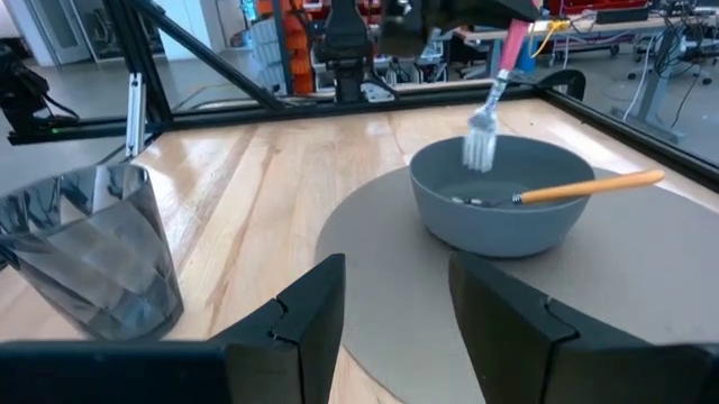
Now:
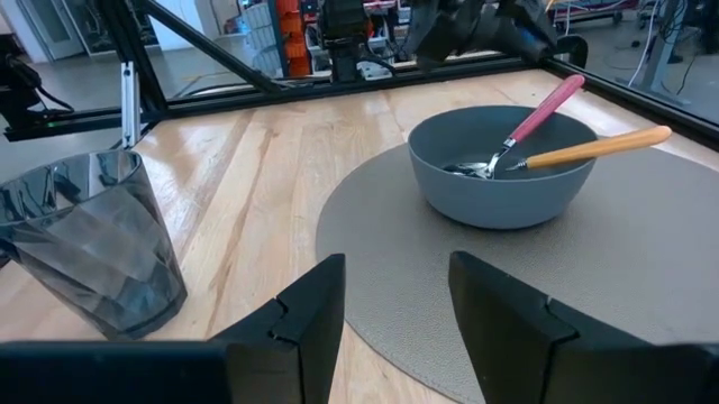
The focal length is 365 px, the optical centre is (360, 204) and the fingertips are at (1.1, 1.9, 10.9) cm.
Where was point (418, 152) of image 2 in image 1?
[418, 177]
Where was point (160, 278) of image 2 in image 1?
[157, 292]
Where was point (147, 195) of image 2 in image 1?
[151, 209]
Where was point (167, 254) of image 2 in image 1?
[167, 268]
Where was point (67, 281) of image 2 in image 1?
[65, 291]
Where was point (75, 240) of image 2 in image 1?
[75, 251]
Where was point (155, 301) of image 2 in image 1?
[151, 315]
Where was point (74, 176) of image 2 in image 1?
[83, 185]
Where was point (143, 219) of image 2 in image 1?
[145, 233]
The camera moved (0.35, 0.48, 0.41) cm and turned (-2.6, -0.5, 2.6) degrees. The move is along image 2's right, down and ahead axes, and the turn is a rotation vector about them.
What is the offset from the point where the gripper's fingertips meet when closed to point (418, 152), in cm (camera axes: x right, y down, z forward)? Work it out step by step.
Match in image 1: (418, 177)
Lens distortion: small
Without the rotation = (418, 177) rotated by (2.6, 0.5, -2.6) degrees = (420, 158)
Disparity in y = 158 - 152 = 6 px, too small to triangulate
Depth: about 35.7 cm
Right of the camera = (x - centre x) * depth / focal length = (418 - 360) * 35.7 / 365 = 5.7 cm
Down from the camera = (y - centre y) * depth / focal length = (152 - 204) * 35.7 / 365 = -5.1 cm
From the fingertips = (right, down, depth) - fingertips = (5.7, -5.1, 35.7) - (1.1, 1.9, 10.9) = (4.6, -7.0, 24.8) cm
Between the fingers? no
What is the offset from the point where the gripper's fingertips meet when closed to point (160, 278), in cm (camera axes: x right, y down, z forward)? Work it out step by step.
Match in image 1: (157, 292)
Lens distortion: small
Without the rotation = (157, 292) rotated by (2.6, 0.5, -2.6) degrees = (167, 283)
Disparity in x = 167 - 160 = 7 px, too small to triangulate
Depth: about 25.7 cm
Right of the camera: about -14.3 cm
Down from the camera: about 5.3 cm
From the fingertips = (right, down, depth) - fingertips = (-14.3, 5.3, 25.7) - (1.1, 1.9, 10.9) = (-15.4, 3.4, 14.8) cm
Between the fingers? no
